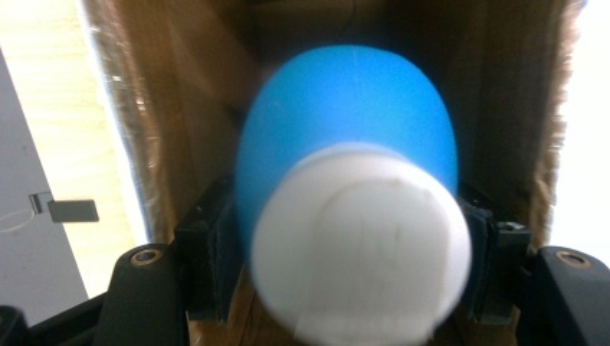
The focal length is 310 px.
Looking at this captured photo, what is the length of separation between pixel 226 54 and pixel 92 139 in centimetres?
18.8

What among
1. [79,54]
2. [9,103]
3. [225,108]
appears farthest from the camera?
[9,103]

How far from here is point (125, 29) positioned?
0.230 feet

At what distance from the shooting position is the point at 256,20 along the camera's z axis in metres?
0.211

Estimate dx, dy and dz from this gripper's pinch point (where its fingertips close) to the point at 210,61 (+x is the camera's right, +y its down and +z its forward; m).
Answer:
(-0.047, -0.051, 0.009)

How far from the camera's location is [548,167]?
0.071m

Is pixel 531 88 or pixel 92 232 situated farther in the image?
pixel 92 232

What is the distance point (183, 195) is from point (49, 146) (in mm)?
272

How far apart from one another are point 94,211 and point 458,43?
31.2 cm

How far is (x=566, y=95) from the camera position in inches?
2.55

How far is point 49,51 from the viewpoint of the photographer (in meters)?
0.241

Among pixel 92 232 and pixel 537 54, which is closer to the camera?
pixel 537 54

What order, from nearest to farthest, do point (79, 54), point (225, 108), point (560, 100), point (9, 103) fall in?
1. point (560, 100)
2. point (225, 108)
3. point (79, 54)
4. point (9, 103)

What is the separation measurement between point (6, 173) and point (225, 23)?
0.286m

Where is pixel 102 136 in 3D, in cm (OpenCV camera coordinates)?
(-17.0, -3.1, 26.0)

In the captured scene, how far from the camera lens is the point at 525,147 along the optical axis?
76 mm

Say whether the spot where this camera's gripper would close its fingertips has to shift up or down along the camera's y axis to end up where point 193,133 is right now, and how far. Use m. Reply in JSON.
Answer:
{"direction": "up", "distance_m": 0.020}

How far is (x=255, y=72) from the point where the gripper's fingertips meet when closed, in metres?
0.121

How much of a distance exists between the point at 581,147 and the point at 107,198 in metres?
0.381

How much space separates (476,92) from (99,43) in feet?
0.321

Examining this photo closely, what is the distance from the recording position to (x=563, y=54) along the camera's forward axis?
0.207 ft

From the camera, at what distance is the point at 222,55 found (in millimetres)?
136

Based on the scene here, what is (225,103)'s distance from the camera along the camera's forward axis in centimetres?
12.5

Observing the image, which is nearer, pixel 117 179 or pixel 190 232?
pixel 190 232

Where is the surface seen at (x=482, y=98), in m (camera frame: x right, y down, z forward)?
(0.055, -0.023, 0.096)

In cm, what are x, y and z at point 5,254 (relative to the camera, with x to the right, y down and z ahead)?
(-30.6, 8.3, 31.7)

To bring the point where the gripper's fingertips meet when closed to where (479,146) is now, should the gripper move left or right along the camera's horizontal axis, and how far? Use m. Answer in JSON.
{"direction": "right", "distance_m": 0.038}
